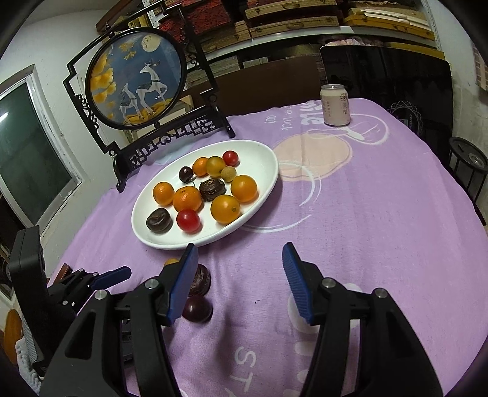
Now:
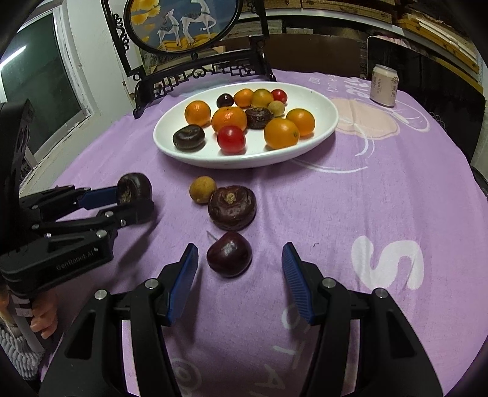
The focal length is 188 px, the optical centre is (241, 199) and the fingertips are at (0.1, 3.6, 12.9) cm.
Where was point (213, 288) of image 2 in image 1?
[187, 339]
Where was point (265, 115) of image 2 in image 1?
[215, 187]
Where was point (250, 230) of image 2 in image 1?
[208, 296]
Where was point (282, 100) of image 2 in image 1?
[233, 161]
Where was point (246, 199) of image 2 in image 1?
[199, 275]
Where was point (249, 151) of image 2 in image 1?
[204, 227]
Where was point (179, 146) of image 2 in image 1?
[152, 230]
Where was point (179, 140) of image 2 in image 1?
[151, 226]
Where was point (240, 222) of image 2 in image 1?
[198, 292]
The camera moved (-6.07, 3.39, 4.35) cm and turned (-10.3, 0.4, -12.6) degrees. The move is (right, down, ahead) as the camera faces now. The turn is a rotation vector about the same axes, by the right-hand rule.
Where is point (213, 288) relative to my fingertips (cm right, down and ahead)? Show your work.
Same point in image 1: (187, 339)
Lens distortion: too large to triangulate
Depth: about 12.1 cm
Right of the camera: about -1.9 cm
Down from the camera: about 6.3 cm
From the fingertips = (right, down, depth) - fingertips = (-1.9, 6.3, 12.1) - (0.1, 3.6, 12.9) = (-2.0, 2.7, -0.8) cm
If I closed now, would that point be between the fingertips? no
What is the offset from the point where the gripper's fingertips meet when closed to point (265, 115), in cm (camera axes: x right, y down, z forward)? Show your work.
Same point in image 1: (215, 187)
Lens distortion: small
With the camera's turn undone = (215, 187) rotated by (10.3, -0.4, 12.6) degrees = (220, 147)
Disparity in x = 220 - 265 = -45 px
Pixels from centre = 220 - 241 = -21 px
Depth = (focal length * move right - pixels from centre * move ahead) / disparity = (188 * (-6.07) - (-21) * 4.35) / (-45) = (-1141.16 - (-91.35)) / (-45) = -1049.81 / (-45) = 23.3 cm
Right of the camera: about 3.2 cm
Down from the camera: about -11.3 cm
From the fingertips = (right, down, depth) - fingertips = (3.2, -11.3, 23.3) - (0.1, 3.6, 12.9) = (3.1, -14.9, 10.4) cm
If I closed now, would that point be between the fingertips? no
